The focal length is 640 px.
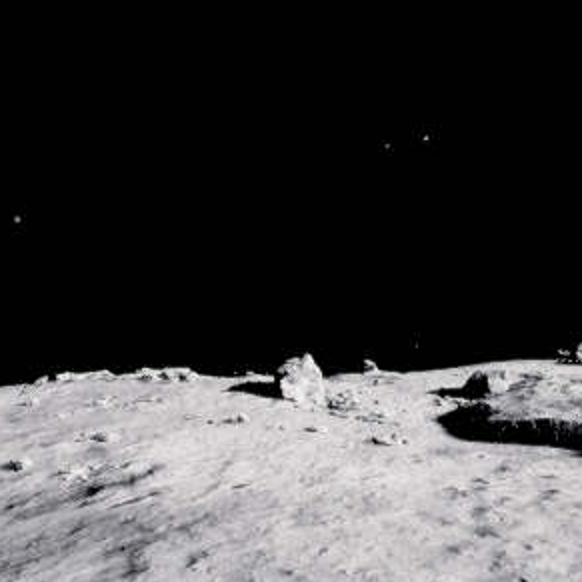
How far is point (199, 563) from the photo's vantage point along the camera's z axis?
990cm

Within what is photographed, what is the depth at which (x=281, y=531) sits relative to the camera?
1204 cm

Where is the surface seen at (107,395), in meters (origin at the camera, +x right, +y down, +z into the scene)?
(-13.54, 7.77, 45.14)

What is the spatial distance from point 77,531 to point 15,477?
11466 millimetres

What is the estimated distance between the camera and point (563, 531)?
11232 millimetres

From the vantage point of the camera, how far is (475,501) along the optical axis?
49.2 feet

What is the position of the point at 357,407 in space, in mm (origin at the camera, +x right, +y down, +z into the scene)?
(3909, 7377, 39303)

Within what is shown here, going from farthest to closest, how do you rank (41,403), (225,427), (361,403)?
(41,403), (361,403), (225,427)

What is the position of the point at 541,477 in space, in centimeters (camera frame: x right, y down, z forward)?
(777, 603, 2056)

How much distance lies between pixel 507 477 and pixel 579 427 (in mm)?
12612

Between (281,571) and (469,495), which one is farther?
(469,495)

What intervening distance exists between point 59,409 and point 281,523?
32.9 metres

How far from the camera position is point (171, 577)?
9.22 metres

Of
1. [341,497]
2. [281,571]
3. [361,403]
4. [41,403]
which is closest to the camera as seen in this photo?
[281,571]

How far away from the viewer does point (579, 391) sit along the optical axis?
123ft

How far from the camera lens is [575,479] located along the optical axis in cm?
1992

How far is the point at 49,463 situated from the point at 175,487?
28.2 feet

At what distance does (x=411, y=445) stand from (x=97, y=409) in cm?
2086

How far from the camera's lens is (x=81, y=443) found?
29283 mm

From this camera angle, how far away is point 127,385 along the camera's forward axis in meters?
48.1

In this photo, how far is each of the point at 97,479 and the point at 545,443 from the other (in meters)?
21.2

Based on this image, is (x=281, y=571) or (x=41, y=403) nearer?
(x=281, y=571)
